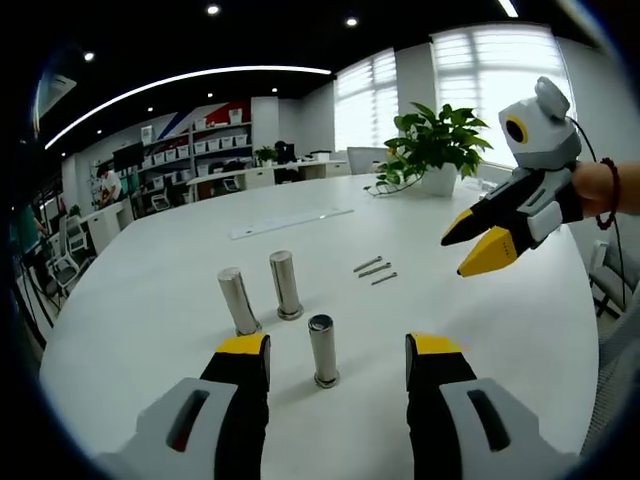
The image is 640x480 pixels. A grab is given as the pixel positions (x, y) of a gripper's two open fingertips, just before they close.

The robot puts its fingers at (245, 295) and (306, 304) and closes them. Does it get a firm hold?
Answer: No

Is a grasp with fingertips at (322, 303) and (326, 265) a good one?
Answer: No

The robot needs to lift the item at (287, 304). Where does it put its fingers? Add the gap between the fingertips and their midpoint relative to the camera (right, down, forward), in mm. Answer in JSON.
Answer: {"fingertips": [[264, 284], [306, 285]], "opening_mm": 40, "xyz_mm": [-44, 38, 187]}

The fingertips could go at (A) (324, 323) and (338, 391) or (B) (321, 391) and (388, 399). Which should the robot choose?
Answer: A

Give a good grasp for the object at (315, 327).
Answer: [[298, 344], [352, 364]]

